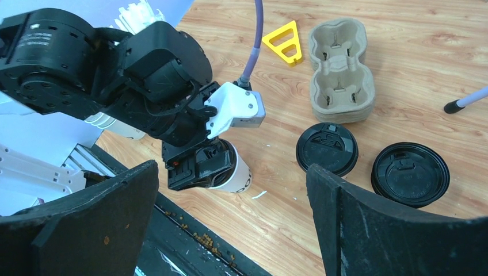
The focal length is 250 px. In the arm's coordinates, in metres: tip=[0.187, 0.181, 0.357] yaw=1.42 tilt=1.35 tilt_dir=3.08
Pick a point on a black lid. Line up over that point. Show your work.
Black lid: pixel (411, 171)
Going straight down, the gripper lands at: (310, 227)
Error right in the image ≈ 0.160 m
Error up in the image ≈ 0.063 m
Image right, in the arm's axes = (cos(yaw), sin(yaw)) = (cos(1.42), sin(1.42)) = (0.150, 0.989)
Image up, in the arm's axes = (-sin(yaw), cos(yaw)) = (-0.989, 0.150)
Move = error right × image right + error up × image up = 0.160 × (0.150, 0.989) + 0.063 × (-0.989, 0.150) = (-0.038, 0.168) m
Target = tip + move = (0.187, 0.181) + (-0.038, 0.168) = (0.149, 0.349) m
Distance to move = √((-0.038)² + 0.168²) = 0.172 m
Already lined up (within 0.02 m)? 0.172 ≥ 0.02, so no
